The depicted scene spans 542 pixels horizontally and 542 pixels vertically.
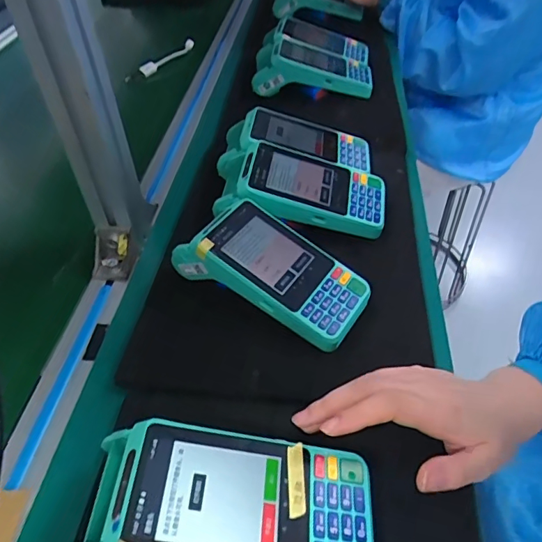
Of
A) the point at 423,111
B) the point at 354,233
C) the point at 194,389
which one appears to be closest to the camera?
the point at 194,389

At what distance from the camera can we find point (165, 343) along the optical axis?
39.8 cm

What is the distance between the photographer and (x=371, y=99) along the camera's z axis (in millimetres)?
707

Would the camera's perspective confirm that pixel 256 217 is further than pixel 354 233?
No

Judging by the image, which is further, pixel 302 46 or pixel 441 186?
pixel 441 186

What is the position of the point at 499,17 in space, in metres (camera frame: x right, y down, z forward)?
(0.363, -0.401, 0.737)

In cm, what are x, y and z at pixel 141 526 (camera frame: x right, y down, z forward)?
(-6.9, 13.5, 24.7)

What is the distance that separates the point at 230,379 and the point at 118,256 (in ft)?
0.64

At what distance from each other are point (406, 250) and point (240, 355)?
8.25 inches

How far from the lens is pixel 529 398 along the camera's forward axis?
0.33 meters

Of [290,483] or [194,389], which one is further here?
[194,389]

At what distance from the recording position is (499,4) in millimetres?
718

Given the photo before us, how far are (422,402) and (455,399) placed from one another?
2.8 cm

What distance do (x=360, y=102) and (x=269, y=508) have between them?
0.61 meters

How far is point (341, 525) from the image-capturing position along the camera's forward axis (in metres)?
0.27

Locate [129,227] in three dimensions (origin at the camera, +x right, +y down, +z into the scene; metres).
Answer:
(-0.141, -0.044, 0.466)

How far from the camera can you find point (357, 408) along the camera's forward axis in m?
0.28

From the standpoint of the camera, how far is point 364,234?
47.7 centimetres

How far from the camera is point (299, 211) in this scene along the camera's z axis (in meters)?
0.46

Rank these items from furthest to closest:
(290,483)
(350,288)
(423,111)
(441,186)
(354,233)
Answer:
1. (441,186)
2. (423,111)
3. (354,233)
4. (350,288)
5. (290,483)

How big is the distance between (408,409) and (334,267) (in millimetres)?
159

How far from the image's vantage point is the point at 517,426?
1.017 ft

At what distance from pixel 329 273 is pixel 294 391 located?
10.7cm
